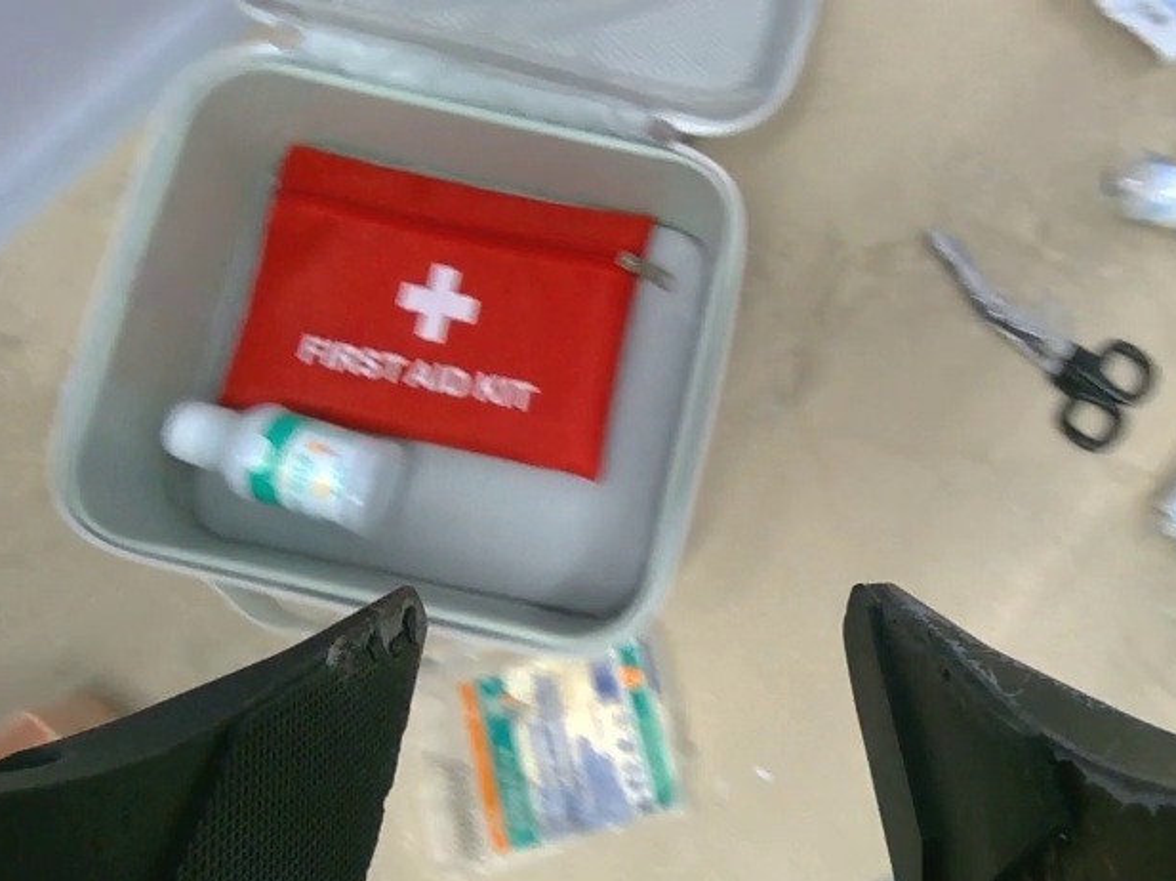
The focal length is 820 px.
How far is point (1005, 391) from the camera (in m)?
0.43
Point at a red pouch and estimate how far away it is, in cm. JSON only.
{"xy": [435, 319], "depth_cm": 39.7}
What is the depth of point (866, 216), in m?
0.44
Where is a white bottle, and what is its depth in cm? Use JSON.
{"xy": [302, 466], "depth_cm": 36.1}
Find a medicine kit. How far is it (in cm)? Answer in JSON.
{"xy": [536, 100], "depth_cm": 35.1}
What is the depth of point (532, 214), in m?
0.41
